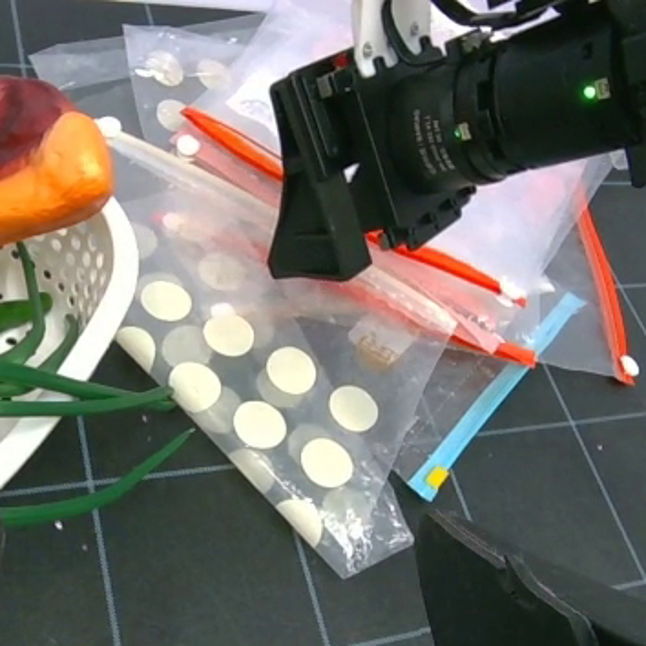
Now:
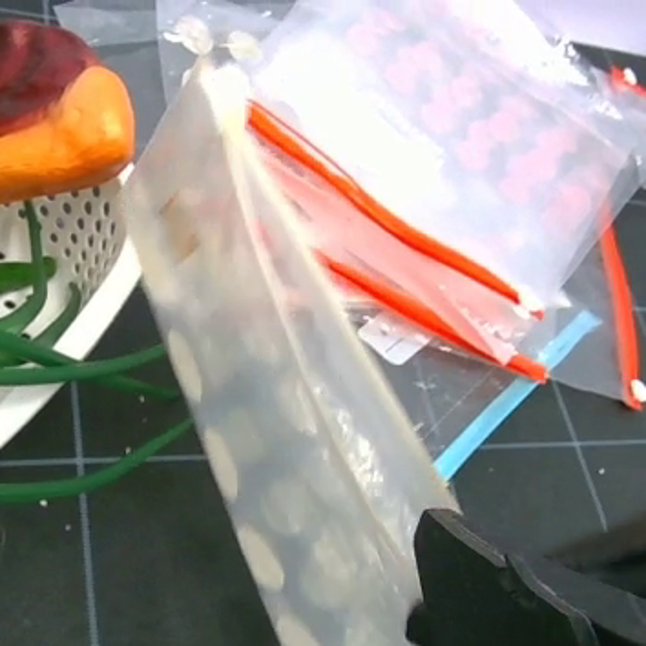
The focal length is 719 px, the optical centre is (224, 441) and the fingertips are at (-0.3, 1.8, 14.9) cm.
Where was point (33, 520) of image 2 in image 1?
[51, 543]
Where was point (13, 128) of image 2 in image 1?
out of view
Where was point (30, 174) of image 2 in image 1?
[18, 217]
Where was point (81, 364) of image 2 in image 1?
[81, 388]
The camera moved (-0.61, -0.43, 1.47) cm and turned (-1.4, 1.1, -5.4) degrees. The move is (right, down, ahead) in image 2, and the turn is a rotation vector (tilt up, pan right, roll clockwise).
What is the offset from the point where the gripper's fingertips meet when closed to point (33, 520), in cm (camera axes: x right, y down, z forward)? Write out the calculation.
In image 1: (51, 543)
Lens distortion: small, but the point shifts too little to triangulate reliably
Estimated depth ~ 33.6 cm
Right of the camera = (x - centre x) * depth / focal length = (33 - 224) * 33.6 / 719 = -8.9 cm
Down from the camera = (y - centre y) * depth / focal length = (520 - 441) * 33.6 / 719 = 3.7 cm
Offset = (right, down, depth) - fingertips = (-8.9, 3.7, 33.6) - (-0.3, 1.8, 14.9) = (-8.6, 1.9, 18.7) cm
Would the fingertips close on that exact spot? no
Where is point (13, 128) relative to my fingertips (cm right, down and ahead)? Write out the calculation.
In image 1: out of view, so can't triangulate
Estimated depth ~ 28.8 cm
Right of the camera ~ -8.5 cm
Down from the camera ~ -12.7 cm
Offset = (right, down, depth) - fingertips = (-8.5, -12.7, 28.8) - (-0.3, 1.8, 14.9) = (-8.2, -14.5, 13.9) cm
Would the fingertips close on that exact spot? no
